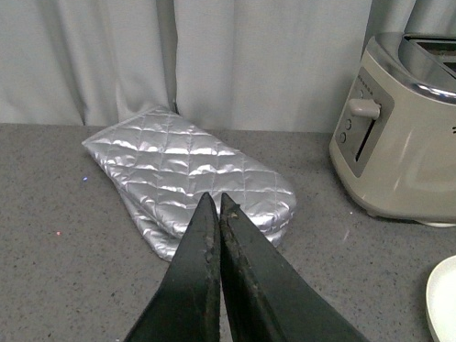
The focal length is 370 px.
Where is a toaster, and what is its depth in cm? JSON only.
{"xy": [400, 137], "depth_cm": 37.9}
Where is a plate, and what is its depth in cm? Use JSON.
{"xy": [447, 289], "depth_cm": 36.5}
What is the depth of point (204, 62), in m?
0.514
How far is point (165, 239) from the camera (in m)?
0.396
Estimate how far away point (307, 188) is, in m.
0.496
